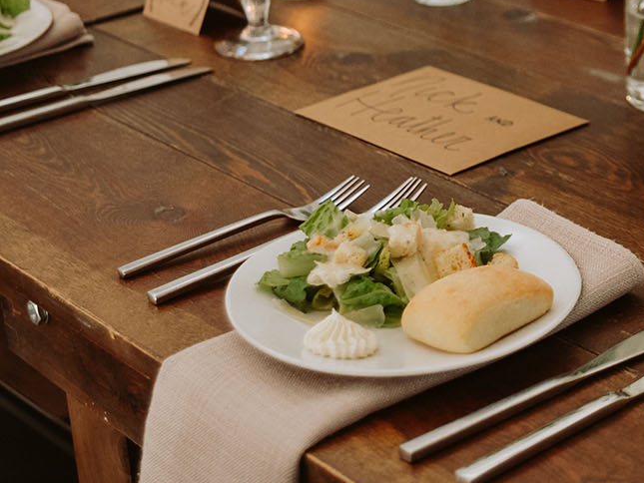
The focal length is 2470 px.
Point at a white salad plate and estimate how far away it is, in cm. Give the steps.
Position in the image: (393, 343)
Edge pixels: (232, 326), (576, 295)
Span in the image = √((576 − 232)² + (326 − 295)²) = 345 px
Actual span ≈ 19.0 cm
Distance = focal length × actual span / span in the image = 2470 × 19.0 / 345 = 136.0 cm
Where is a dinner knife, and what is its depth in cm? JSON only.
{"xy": [552, 385], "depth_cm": 132.1}
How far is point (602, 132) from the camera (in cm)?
170.1
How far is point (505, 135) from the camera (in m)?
1.69
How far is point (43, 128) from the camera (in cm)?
173.7
